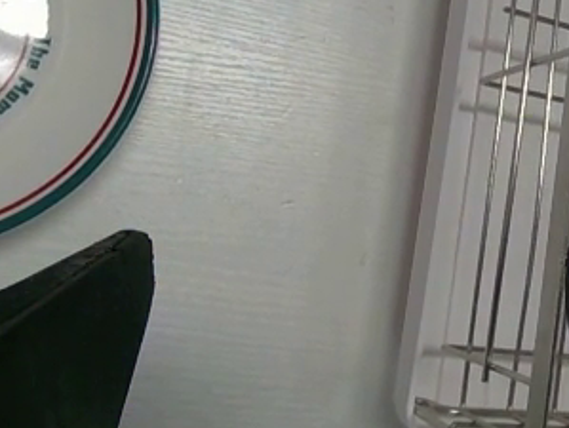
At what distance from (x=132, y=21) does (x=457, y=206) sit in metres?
0.182

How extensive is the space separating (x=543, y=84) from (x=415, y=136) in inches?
3.04

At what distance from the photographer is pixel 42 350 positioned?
0.109 meters

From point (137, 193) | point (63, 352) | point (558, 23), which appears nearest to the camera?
point (63, 352)

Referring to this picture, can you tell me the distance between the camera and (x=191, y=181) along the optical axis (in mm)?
361

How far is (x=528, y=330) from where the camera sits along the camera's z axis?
0.399 metres

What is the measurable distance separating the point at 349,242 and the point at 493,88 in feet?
0.368

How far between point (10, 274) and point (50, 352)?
24.7 centimetres

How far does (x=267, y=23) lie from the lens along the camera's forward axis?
1.205 feet

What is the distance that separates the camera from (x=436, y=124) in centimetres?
38.4

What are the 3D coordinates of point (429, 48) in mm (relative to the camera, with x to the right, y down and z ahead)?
(77, -88, 388)

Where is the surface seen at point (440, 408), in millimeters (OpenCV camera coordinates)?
(78, 96, 370)

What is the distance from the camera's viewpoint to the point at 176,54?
357 millimetres

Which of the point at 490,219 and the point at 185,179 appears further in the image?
the point at 490,219

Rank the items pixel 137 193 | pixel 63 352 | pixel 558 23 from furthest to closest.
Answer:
pixel 558 23 > pixel 137 193 > pixel 63 352

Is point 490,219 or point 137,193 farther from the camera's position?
point 490,219

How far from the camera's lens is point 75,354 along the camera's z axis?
4.72 inches

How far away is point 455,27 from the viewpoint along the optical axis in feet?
1.243

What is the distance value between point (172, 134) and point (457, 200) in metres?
0.147

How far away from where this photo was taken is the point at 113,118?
13.28 inches

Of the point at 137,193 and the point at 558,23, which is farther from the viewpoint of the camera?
the point at 558,23

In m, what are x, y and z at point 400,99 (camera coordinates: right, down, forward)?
(0.061, -0.060, 0.385)

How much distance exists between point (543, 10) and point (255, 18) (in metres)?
0.158
